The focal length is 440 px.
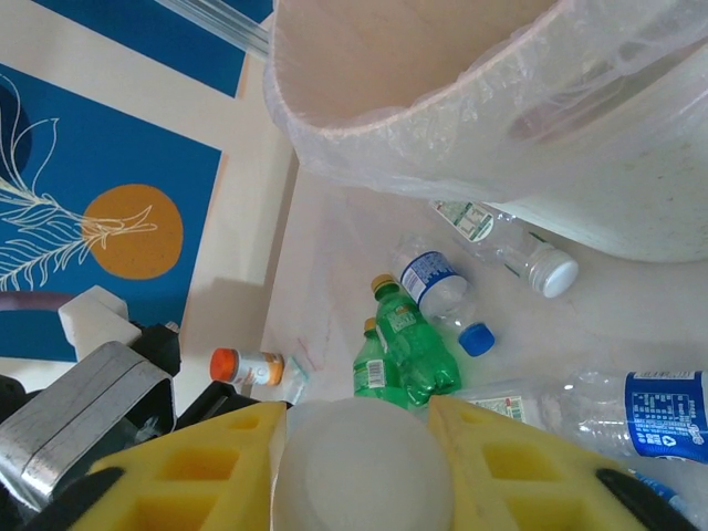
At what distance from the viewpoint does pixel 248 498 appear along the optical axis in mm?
58

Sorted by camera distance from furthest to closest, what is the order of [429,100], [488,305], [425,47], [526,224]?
[488,305] > [526,224] > [425,47] > [429,100]

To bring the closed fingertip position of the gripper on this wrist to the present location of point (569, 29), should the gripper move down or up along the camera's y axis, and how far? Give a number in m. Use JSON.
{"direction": "up", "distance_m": 0.093}

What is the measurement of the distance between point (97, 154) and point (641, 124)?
2.480ft

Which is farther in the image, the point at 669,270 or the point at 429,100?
the point at 669,270

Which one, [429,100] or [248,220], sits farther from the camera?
[248,220]

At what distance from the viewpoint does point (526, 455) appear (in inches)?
2.80

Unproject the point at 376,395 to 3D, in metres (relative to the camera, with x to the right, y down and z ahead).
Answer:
(0.026, 0.139, 0.464)

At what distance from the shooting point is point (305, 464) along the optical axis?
0.069 m

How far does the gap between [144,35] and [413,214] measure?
0.563m

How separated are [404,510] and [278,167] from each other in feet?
2.892

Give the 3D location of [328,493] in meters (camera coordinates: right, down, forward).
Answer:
(-0.004, 0.034, 0.065)

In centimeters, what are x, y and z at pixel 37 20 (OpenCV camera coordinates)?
(-46.6, -36.3, 63.8)

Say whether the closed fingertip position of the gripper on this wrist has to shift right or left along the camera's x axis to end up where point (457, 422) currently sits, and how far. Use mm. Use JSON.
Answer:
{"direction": "right", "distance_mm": 18}

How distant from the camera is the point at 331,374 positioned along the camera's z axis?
621mm

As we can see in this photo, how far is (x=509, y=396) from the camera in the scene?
0.345 m

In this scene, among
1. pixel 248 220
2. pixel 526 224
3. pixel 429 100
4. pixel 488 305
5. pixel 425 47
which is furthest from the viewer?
pixel 248 220

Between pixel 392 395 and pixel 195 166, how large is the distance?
0.562 metres

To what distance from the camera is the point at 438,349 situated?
44.0 cm

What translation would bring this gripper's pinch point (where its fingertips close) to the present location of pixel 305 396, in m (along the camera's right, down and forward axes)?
(-0.071, 0.163, 0.559)

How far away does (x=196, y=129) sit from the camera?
790 millimetres

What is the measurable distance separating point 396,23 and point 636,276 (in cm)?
27.1

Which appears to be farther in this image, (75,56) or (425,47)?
(75,56)

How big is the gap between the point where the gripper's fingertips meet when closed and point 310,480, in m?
0.028

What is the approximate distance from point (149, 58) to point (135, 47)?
2.6cm

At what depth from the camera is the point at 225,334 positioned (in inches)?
32.85

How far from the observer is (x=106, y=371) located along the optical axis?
0.141 metres
